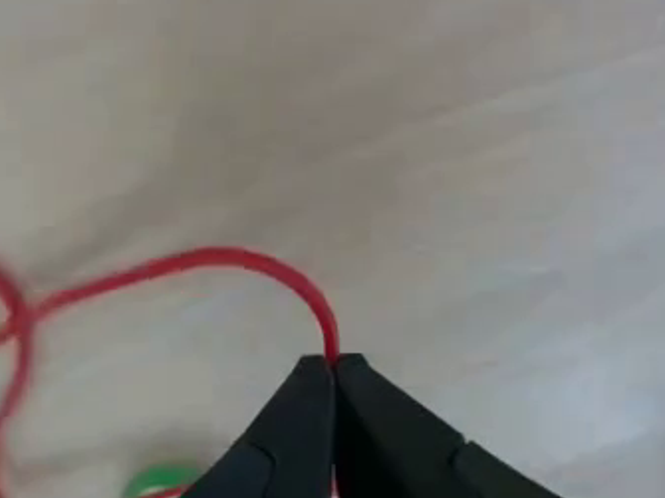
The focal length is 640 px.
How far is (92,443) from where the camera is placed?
131 mm

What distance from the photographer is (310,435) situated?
7.5 centimetres

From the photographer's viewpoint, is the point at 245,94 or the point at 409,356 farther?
the point at 409,356

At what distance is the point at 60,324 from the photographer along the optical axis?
0.395ft

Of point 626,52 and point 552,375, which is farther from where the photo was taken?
point 552,375

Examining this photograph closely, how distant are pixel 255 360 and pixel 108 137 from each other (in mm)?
51

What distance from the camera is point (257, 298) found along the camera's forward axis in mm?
122

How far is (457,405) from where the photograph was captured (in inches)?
5.32

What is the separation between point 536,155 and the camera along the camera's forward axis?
0.12 meters

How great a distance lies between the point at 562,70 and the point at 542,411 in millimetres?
68

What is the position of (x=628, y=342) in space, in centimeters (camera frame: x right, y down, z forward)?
(5.7, 1.8, 13.3)

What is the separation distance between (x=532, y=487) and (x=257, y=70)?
2.95 inches

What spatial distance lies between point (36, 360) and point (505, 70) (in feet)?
0.34

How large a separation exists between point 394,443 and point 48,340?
0.260 ft

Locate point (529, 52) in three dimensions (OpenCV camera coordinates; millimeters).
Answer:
(31, -32, 111)

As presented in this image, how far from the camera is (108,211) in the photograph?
0.371 ft

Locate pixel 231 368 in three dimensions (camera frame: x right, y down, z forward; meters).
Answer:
(-0.021, 0.024, 0.127)

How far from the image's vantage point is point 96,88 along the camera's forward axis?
0.346 ft

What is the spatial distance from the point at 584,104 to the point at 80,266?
0.09 m

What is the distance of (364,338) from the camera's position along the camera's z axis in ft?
0.42
